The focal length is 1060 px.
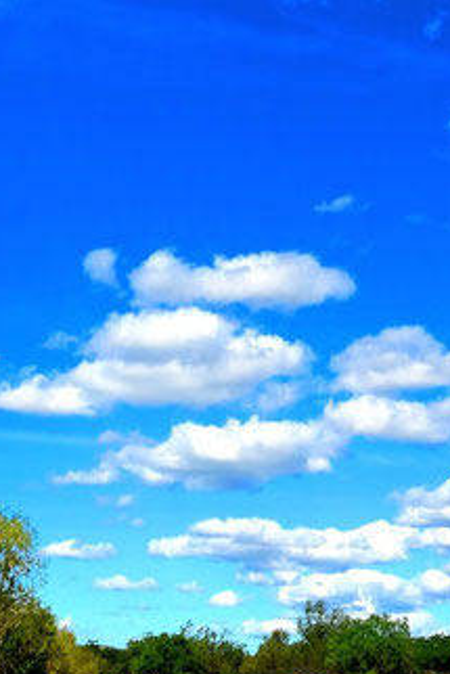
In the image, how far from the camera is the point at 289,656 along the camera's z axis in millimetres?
48464

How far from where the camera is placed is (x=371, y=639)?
37.8 m

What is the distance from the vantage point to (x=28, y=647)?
96.7 feet

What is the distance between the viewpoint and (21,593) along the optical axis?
88.7 ft

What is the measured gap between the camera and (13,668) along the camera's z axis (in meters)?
29.2
